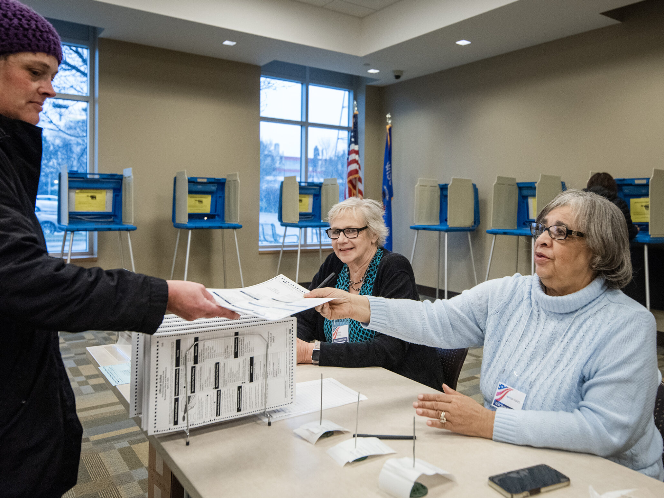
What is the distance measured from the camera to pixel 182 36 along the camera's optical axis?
5.64 m

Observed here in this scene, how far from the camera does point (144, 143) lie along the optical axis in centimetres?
614

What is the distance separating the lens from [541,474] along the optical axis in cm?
104

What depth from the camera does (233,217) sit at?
19.6 ft

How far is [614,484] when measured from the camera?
1.06 m

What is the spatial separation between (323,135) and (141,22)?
10.7ft

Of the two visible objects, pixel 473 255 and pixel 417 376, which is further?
pixel 473 255

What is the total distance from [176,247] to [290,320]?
198 inches

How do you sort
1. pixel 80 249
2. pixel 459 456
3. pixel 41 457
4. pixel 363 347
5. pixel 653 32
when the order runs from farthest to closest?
pixel 80 249 > pixel 653 32 > pixel 363 347 > pixel 459 456 > pixel 41 457

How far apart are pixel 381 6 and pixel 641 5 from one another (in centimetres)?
246

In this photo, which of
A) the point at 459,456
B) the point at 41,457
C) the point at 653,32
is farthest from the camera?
the point at 653,32

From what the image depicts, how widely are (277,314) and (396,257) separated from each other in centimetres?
113

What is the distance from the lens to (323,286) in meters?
2.14

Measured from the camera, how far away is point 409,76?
7.20m

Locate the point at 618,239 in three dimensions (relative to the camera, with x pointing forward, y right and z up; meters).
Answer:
(1.42, 0.74, 0.03)

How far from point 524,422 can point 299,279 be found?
20.1 ft

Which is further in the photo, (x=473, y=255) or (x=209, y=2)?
(x=473, y=255)

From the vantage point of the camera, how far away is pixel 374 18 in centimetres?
605

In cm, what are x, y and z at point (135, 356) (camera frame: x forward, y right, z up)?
(117, -43, -23)

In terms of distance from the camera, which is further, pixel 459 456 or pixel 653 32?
pixel 653 32

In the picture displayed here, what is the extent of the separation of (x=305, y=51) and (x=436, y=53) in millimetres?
1467

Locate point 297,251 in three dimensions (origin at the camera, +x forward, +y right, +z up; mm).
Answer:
(7571, -489, -34)

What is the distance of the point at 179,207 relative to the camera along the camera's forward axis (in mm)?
5831
